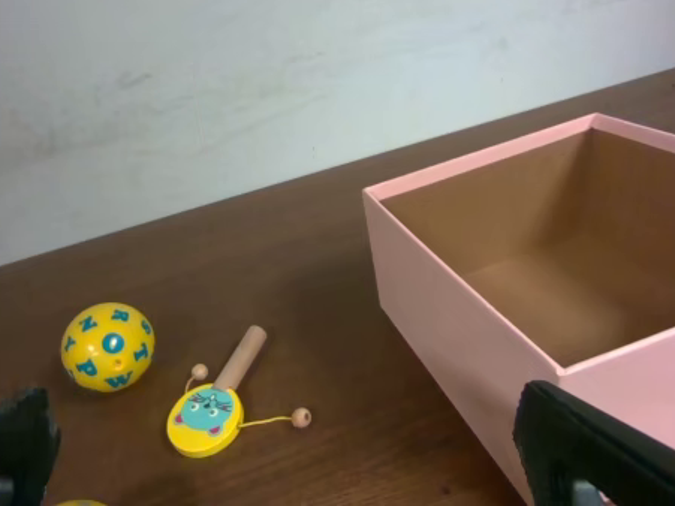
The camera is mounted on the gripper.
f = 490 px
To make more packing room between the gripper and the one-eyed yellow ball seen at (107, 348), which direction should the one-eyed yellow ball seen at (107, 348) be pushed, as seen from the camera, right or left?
Left

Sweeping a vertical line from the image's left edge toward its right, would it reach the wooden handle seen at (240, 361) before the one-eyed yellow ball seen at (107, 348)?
No

